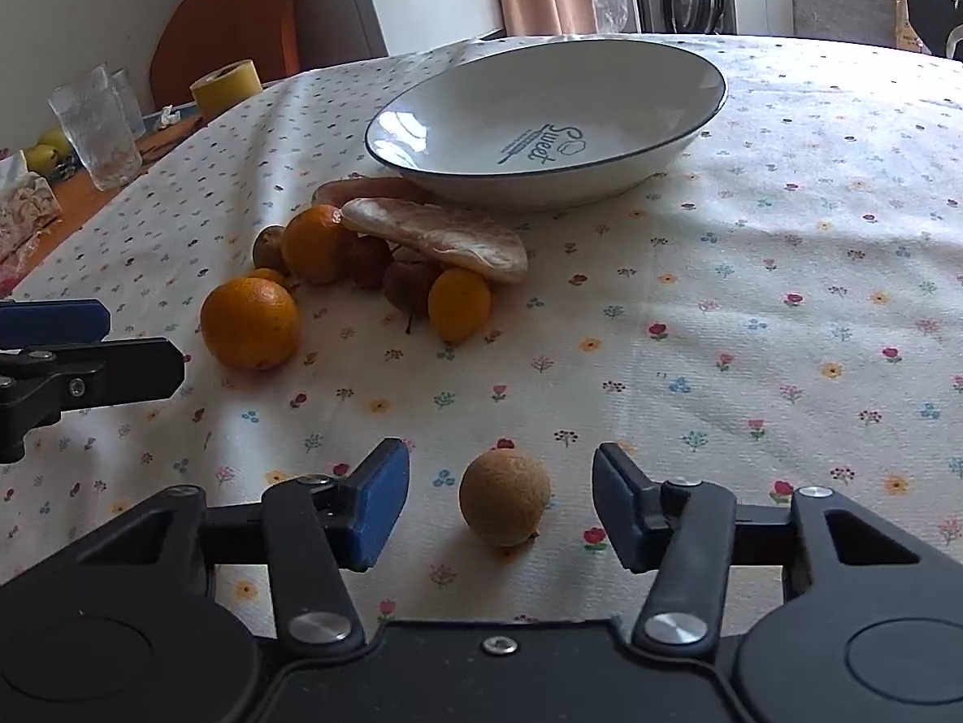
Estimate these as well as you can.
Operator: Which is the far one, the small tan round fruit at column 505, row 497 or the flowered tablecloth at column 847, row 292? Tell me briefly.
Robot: It's the flowered tablecloth.
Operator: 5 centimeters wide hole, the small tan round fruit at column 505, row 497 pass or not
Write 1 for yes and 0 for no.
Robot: 1
